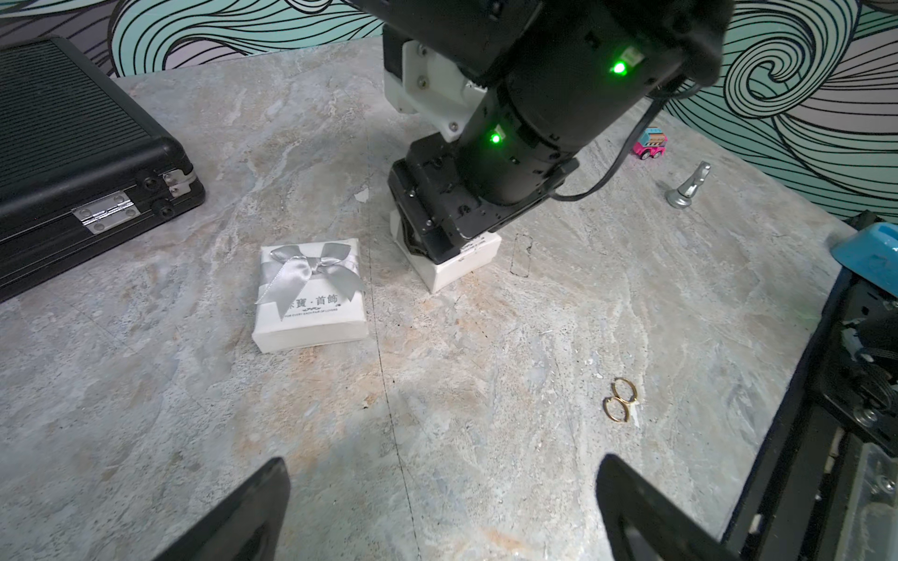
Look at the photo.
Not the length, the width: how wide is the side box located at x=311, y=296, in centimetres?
7.2 cm.
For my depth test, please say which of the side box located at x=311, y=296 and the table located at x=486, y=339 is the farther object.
The table.
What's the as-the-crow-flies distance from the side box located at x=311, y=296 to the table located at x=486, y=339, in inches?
5.7 in.
